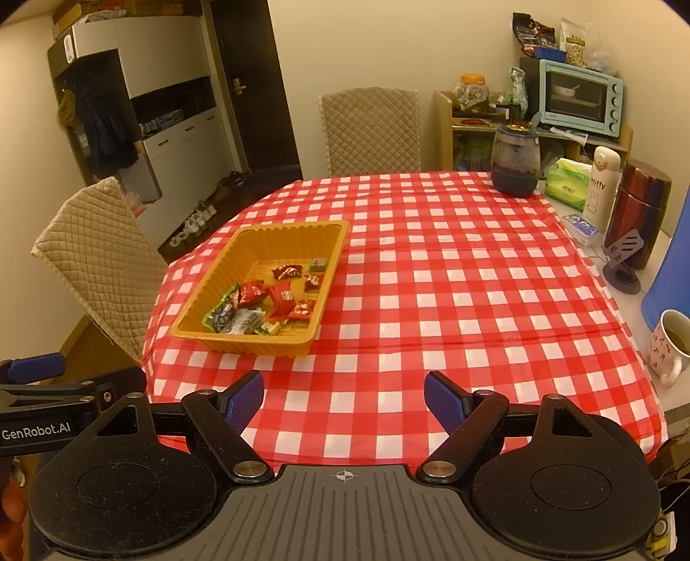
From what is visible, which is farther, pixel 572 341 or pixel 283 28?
pixel 283 28

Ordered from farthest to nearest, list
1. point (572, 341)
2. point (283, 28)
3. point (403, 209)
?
1. point (283, 28)
2. point (403, 209)
3. point (572, 341)

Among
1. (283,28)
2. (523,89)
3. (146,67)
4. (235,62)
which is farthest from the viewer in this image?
(235,62)

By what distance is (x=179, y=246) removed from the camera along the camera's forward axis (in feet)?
7.483

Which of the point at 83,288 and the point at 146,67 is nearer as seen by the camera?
the point at 83,288

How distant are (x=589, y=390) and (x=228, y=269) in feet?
1.892

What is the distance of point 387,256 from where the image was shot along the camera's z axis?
1.836 ft

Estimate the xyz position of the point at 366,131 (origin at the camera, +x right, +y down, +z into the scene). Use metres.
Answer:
(0.101, -0.727, 1.282)

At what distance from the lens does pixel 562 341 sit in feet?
1.206

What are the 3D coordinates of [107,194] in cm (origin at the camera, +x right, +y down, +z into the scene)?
(-82.0, -35.9, 85.6)

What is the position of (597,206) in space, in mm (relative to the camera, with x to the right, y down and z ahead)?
(546, -196, 512)

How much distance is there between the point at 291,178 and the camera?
3.010 meters

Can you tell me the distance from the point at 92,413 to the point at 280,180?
3.207 meters

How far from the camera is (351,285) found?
0.516m

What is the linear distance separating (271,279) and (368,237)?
20.3 cm

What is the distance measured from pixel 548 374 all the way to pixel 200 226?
2626 mm

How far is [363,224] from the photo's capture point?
0.655 metres

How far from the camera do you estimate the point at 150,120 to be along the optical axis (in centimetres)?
201.6

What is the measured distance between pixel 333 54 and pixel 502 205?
1193mm

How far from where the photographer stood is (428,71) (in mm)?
1218

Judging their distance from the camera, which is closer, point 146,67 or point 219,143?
point 146,67

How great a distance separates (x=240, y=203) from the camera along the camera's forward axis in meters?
2.750

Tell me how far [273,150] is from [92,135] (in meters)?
1.996
